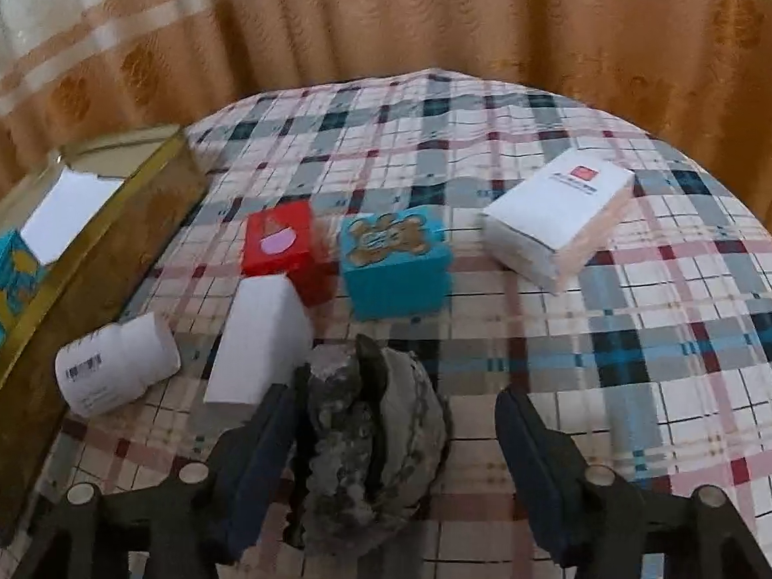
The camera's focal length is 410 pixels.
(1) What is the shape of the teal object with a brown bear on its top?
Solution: It is shaped like a cube.
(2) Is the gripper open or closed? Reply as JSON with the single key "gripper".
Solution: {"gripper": "open"}
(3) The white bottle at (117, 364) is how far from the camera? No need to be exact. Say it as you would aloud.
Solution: Fourteen centimetres.
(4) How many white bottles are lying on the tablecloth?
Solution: There is one white bottle lying on the tablecloth.
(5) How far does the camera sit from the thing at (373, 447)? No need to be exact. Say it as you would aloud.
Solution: Ten centimetres.
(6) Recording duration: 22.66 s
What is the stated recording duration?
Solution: 22.66 s
